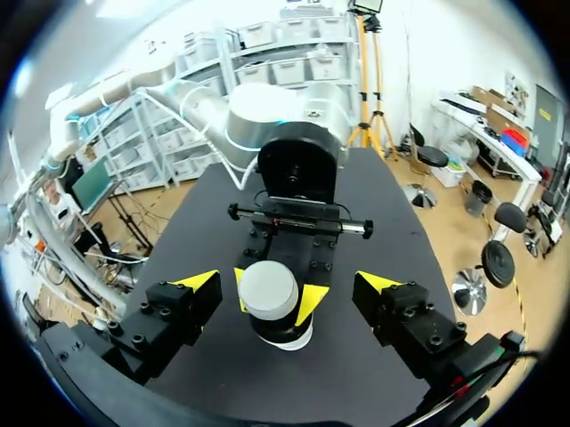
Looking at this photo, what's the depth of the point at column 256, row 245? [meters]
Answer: approximately 0.168 m
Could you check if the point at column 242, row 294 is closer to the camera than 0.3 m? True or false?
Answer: true
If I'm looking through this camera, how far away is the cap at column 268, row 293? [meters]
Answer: approximately 0.110 m
